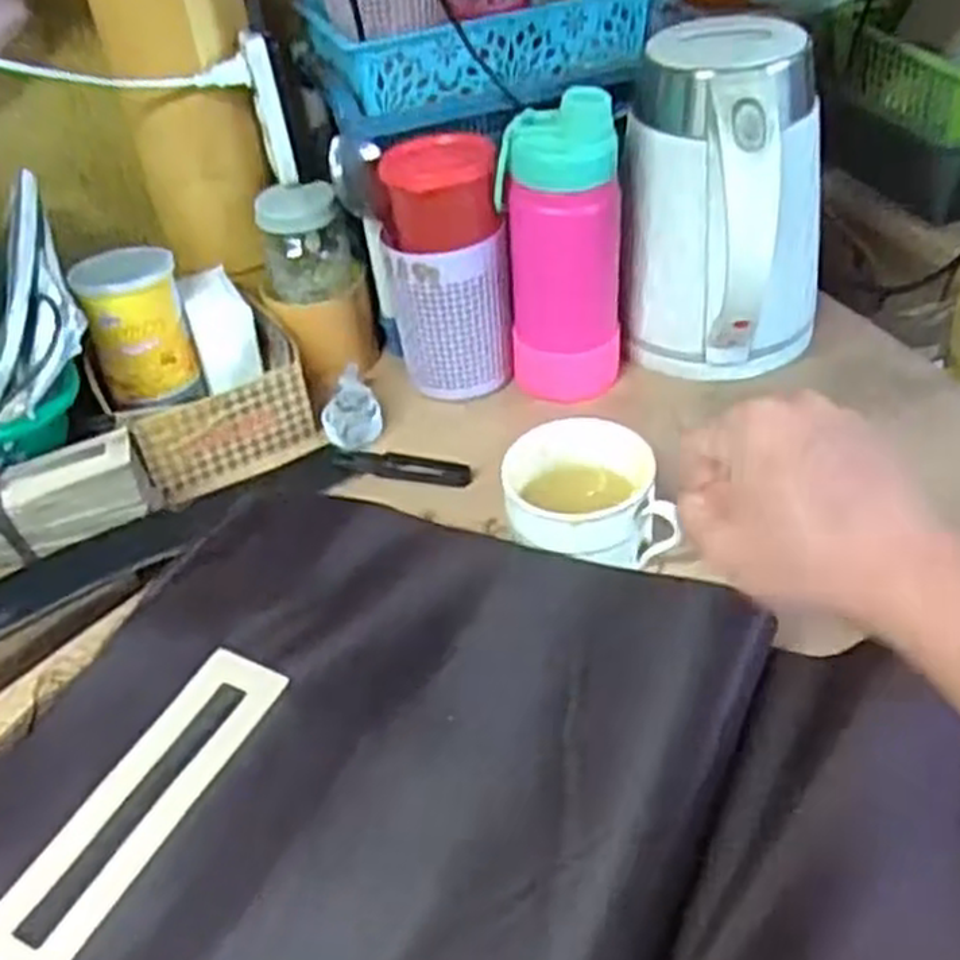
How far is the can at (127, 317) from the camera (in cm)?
69.4
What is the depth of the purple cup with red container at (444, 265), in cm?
69.0
